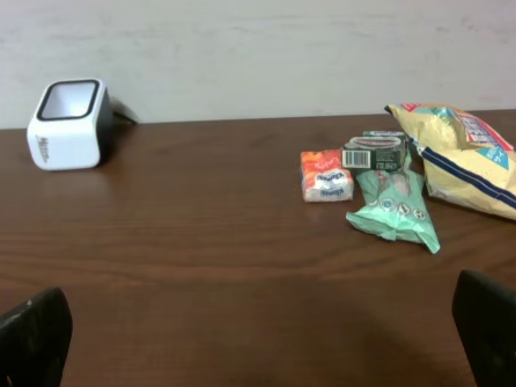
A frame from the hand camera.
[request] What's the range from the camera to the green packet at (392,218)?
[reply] From the viewpoint of this photo, the green packet at (392,218) is 33.8 cm away.
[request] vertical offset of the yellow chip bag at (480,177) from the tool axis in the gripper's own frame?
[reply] In the gripper's frame, the vertical correction needed to align with the yellow chip bag at (480,177) is 7.4 cm down.
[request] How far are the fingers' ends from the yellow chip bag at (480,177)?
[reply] The yellow chip bag at (480,177) is located 33.3 cm from the end effector's fingertips.
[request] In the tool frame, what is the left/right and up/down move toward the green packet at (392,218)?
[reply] Aligning the claw with the green packet at (392,218) in the gripper's own frame takes 12.5 cm right and 10.3 cm down.
